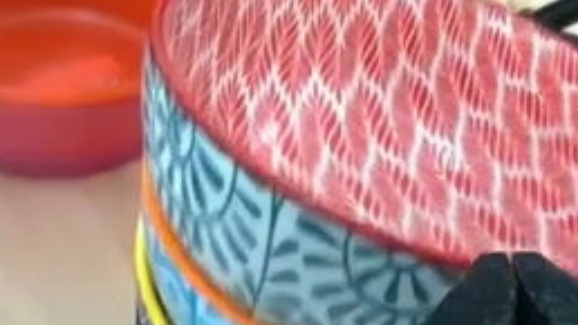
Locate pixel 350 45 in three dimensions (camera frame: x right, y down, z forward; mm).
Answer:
(15, -27, 172)

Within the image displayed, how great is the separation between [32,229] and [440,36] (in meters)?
0.170

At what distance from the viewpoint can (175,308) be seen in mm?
151

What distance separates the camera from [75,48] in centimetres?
32.9

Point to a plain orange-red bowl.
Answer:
(34, 28)

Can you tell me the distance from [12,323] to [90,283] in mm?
26

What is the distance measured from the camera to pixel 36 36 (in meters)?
0.326

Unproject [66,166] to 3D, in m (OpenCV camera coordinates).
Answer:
(-0.080, 0.002, 0.291)

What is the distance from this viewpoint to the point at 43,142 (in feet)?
0.909

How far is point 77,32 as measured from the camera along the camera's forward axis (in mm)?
334

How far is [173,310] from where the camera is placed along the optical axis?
15.3 cm

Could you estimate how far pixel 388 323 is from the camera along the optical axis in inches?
4.74

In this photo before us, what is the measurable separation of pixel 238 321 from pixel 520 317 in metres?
0.066

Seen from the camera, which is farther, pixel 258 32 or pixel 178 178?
pixel 258 32

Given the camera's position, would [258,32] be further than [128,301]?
No

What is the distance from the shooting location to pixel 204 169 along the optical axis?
0.126m

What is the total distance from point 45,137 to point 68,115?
0.052 ft
